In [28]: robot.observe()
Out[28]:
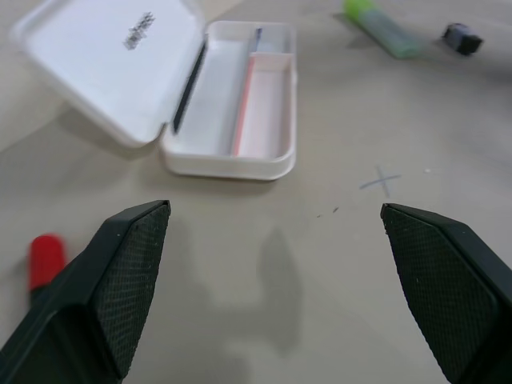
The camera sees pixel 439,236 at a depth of 0.073 metres.
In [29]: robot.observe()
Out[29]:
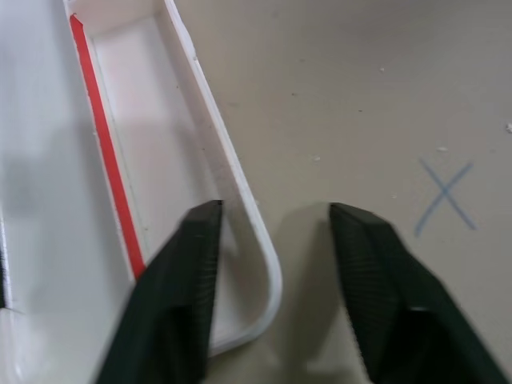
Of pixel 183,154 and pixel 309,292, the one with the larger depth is pixel 183,154.
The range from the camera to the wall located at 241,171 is 0.107 metres.
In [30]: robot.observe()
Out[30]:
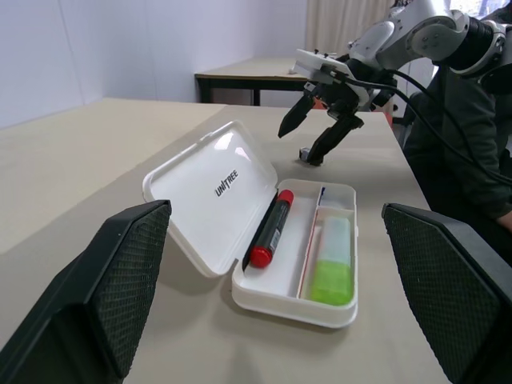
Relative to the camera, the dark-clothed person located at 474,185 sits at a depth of 0.795 metres.
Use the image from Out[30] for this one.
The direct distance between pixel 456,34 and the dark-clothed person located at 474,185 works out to 0.605 metres.
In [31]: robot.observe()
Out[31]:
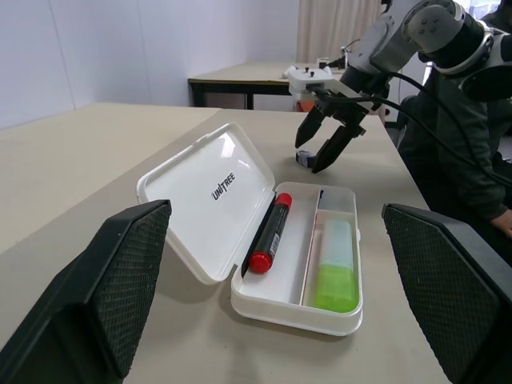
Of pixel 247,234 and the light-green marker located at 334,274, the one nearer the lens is the light-green marker located at 334,274.
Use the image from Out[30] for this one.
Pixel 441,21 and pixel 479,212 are 0.682 metres apart.
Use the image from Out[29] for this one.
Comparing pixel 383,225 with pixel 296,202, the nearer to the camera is pixel 383,225.
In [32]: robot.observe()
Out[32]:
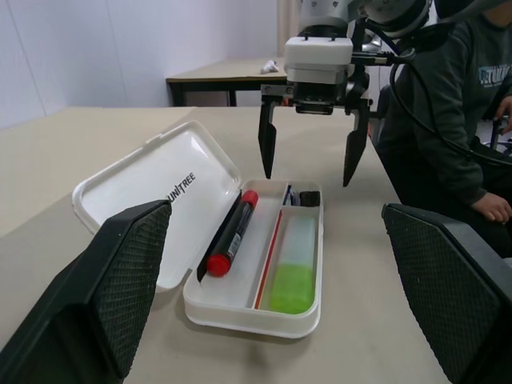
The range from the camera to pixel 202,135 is 0.329 metres.
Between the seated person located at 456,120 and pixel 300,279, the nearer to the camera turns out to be pixel 300,279.
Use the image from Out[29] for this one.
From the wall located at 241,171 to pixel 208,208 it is 0.024 metres.
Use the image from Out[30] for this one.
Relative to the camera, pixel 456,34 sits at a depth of 0.324 metres.
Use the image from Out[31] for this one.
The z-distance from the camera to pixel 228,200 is 0.283 metres.
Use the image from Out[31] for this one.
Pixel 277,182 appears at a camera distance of 0.412 metres.
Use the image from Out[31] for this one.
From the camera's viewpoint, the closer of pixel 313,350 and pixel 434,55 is pixel 313,350.
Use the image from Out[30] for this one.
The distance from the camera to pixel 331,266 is 0.240 metres.
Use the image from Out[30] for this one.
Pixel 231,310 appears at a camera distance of 0.223 metres.
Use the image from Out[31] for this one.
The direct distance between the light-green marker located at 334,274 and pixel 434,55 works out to 0.276 metres.
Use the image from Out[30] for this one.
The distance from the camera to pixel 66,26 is 0.737 metres.
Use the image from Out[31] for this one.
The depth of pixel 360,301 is 0.200 metres.
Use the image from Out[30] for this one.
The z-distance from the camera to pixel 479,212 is 0.816 metres.
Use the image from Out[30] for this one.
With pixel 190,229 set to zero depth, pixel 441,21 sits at 0.083 metres.
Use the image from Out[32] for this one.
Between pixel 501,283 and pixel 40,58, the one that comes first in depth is pixel 501,283.
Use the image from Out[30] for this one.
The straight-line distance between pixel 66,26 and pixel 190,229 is 0.768 metres.
